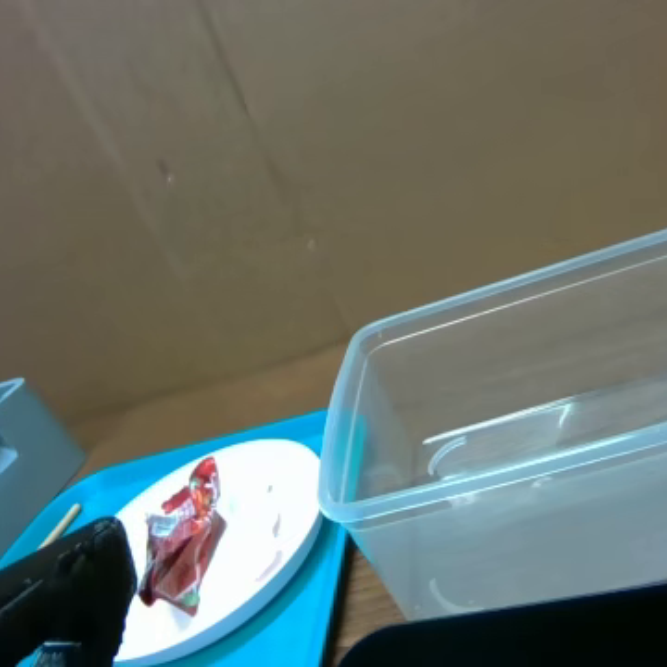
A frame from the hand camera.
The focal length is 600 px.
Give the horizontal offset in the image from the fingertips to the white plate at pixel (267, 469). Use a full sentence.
With respect to the gripper tips, the lateral displacement of the white plate at pixel (267, 469) is 11.4 cm left.
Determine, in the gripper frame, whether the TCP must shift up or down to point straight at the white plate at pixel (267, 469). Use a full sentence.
To aim directly at the white plate at pixel (267, 469), the end effector must shift, in its own frame, down.
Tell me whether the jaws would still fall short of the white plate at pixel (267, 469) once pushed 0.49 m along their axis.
no
